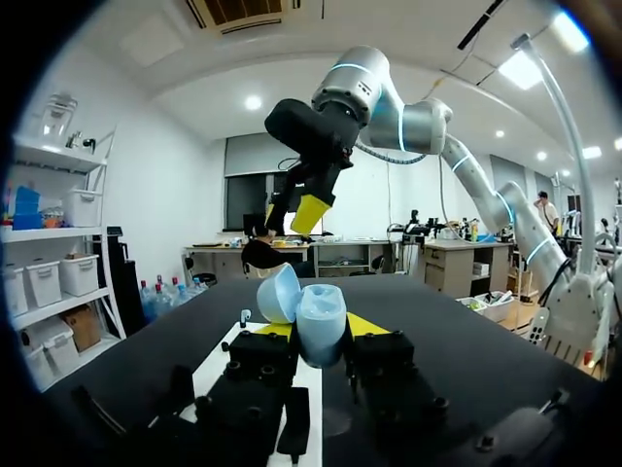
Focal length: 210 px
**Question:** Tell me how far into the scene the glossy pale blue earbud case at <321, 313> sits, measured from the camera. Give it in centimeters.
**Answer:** approximately 9.7cm

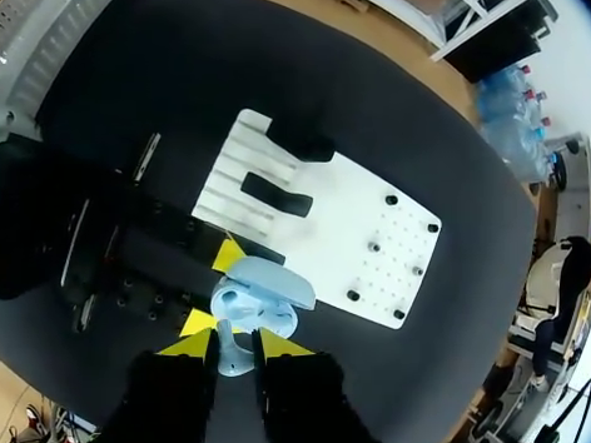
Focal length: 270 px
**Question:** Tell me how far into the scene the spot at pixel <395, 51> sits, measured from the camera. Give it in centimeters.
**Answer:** approximately 120.4cm

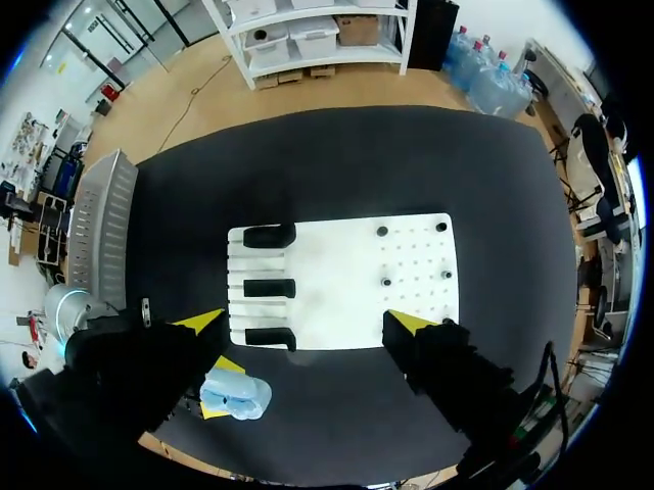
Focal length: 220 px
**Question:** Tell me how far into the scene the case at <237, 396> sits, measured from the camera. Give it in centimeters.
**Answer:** approximately 9.8cm

